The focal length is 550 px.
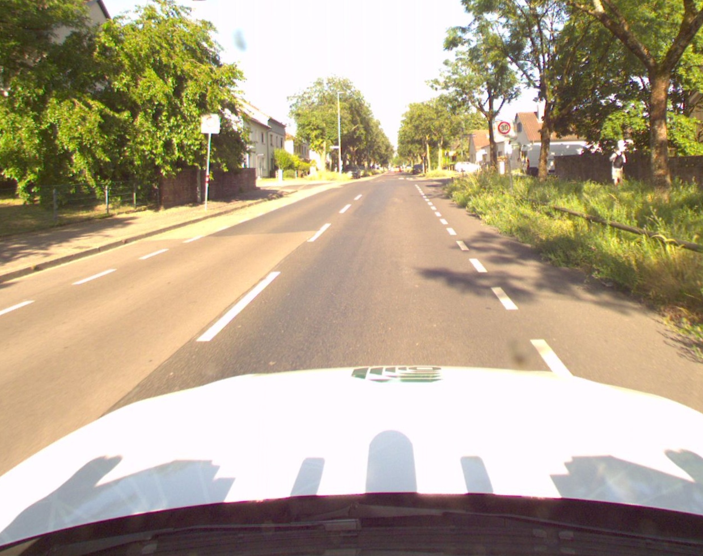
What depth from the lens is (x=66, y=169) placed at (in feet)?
55.7

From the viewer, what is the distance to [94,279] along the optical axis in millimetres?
8675

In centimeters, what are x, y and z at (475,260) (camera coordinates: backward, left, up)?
(-863, -196, 28)

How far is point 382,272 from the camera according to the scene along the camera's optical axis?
7840 mm

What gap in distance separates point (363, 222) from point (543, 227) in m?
5.50

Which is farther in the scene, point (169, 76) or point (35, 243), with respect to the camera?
point (169, 76)

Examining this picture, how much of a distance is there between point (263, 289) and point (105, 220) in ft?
37.1

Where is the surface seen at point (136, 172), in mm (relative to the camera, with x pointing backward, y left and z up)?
(-19059, 7327, 3581)

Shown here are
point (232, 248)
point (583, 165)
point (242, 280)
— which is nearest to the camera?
point (242, 280)

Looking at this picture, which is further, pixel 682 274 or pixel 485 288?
pixel 485 288

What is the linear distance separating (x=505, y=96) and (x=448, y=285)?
23.1m

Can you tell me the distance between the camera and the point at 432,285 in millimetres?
7048

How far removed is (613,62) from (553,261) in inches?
599

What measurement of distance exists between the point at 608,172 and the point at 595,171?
69.2 inches

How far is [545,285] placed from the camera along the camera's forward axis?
6.88 m

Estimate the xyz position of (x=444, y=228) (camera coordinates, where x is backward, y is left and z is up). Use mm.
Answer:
(-12676, -2167, 1126)

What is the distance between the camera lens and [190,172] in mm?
22885

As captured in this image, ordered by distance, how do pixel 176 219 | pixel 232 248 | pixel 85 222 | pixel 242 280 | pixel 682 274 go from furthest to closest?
pixel 176 219 > pixel 85 222 > pixel 232 248 > pixel 242 280 > pixel 682 274

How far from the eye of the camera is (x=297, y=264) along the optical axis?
28.3 ft

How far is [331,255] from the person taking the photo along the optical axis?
9304mm

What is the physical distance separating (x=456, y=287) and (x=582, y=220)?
11.2 ft

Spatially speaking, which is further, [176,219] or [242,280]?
[176,219]

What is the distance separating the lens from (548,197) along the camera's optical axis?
10.9 meters
